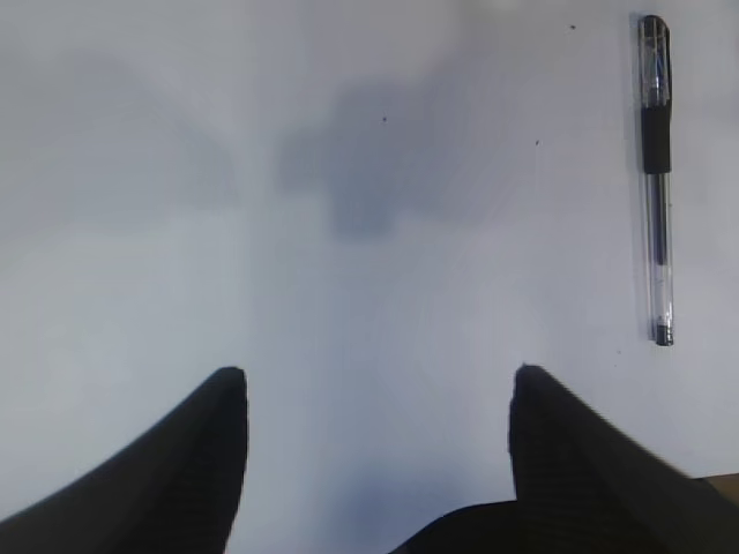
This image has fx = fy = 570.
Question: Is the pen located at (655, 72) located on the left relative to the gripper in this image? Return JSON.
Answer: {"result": false}

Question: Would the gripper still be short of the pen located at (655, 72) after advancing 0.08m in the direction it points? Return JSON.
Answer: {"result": true}

